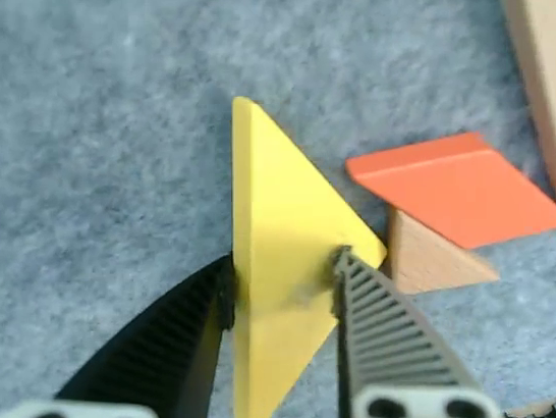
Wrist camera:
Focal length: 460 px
What's the distance to the spot at x=465, y=170 from the camera position? In m, please. Round it. Reply in plain English. -> 0.12 metres, roughly.
closer one? the spot at x=54, y=416 / the spot at x=190, y=310
Reply in plain English. -> Should be the spot at x=54, y=416.
From the camera, how far is the yellow triangle located at x=279, y=191? In m, please. Round it. Reply in plain English. -> The yellow triangle located at x=279, y=191 sits about 0.11 metres away.
distance camera the spot at x=184, y=342
In m, please. Round it. Reply in plain English. -> 0.10 metres.
From where this photo was taken, how far away is the spot at x=126, y=399? In m, please. Round it. Reply in plain English. -> The spot at x=126, y=399 sits about 0.08 metres away.
